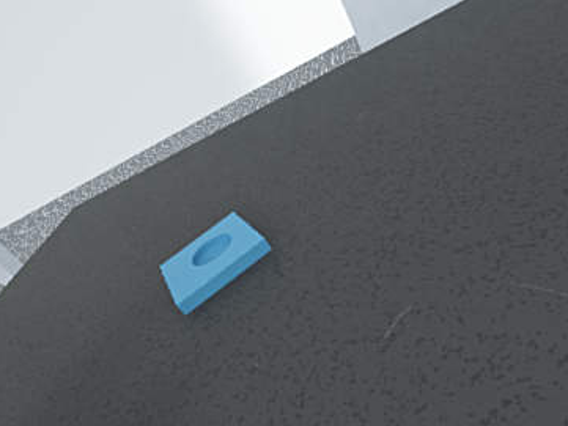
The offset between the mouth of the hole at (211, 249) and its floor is 0.3 in.
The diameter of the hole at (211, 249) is 2.0 in.
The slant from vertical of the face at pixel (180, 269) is 90 deg.
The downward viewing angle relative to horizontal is 25 deg.
